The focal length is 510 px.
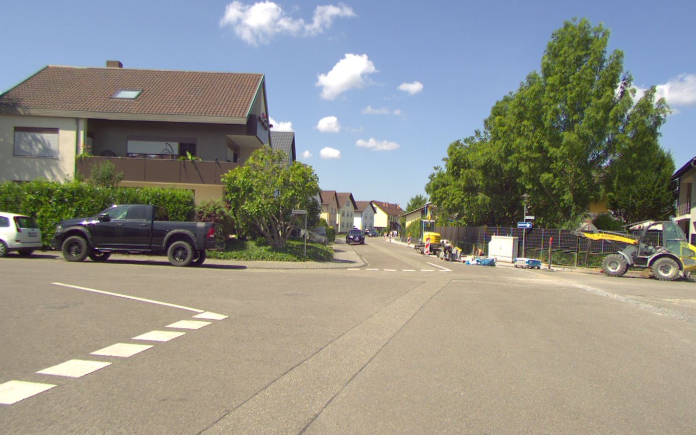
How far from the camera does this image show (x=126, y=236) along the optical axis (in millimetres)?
16965

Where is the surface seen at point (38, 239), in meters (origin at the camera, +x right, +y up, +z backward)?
(-11.72, -0.79, -18.70)

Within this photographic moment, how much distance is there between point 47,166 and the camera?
26.5 m

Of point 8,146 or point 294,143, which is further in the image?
point 294,143

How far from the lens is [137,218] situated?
17145 millimetres

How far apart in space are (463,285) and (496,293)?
1.62 metres

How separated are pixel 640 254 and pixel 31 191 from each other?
2633cm

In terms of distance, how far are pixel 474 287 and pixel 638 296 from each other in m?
4.39

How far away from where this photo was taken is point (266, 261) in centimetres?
2058

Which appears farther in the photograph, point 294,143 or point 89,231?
point 294,143

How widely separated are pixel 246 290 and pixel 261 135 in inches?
792

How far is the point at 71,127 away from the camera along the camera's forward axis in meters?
26.6

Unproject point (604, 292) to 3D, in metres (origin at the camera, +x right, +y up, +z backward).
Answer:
(6.69, -1.90, -13.46)

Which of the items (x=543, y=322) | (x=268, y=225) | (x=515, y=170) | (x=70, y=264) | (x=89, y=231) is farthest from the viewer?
(x=515, y=170)

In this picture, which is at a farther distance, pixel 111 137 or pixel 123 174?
pixel 111 137

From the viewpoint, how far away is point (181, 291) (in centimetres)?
999

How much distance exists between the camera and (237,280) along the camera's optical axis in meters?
12.4

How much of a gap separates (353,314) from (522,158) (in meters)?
26.9

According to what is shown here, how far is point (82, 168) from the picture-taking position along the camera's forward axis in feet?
85.4

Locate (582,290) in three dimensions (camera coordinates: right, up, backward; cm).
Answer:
(638, -193, -1401)

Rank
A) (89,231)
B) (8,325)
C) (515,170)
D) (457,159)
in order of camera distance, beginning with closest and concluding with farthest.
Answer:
(8,325)
(89,231)
(515,170)
(457,159)

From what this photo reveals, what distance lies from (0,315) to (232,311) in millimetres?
3410

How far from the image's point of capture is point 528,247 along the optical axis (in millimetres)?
31500
